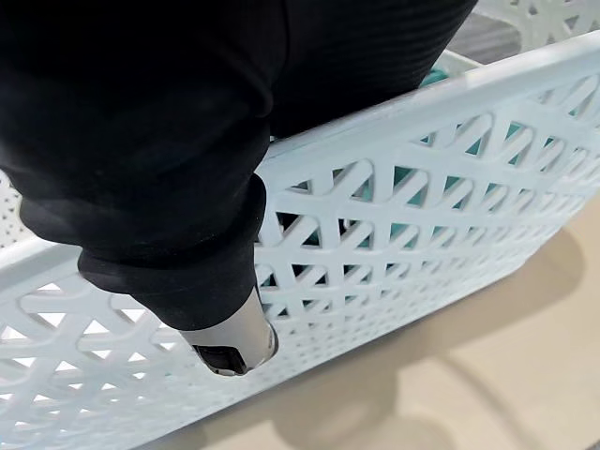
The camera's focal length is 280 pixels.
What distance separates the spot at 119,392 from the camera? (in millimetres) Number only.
123

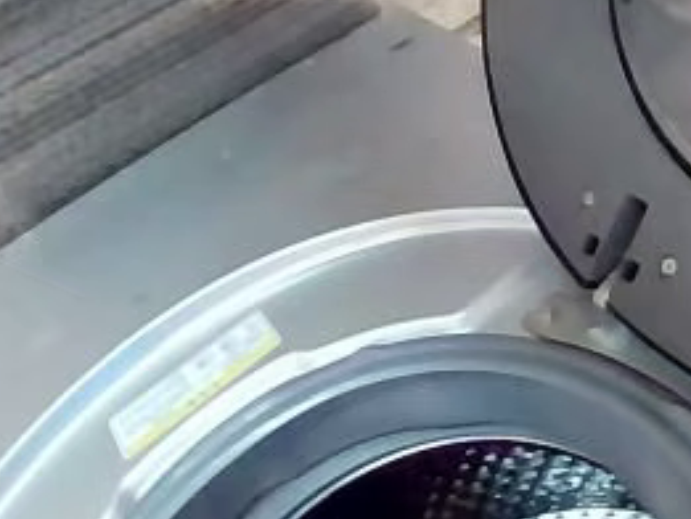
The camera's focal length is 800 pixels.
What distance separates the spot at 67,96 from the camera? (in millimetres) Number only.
601

